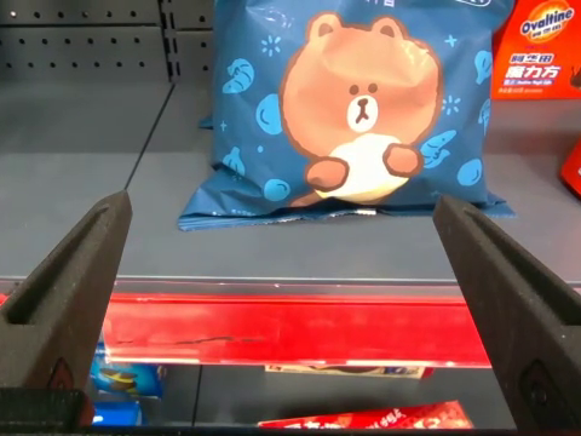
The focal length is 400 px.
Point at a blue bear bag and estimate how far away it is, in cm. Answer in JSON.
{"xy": [357, 109], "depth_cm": 20.9}
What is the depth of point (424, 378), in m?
0.62
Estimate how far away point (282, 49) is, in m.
0.20
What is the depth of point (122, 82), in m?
0.46
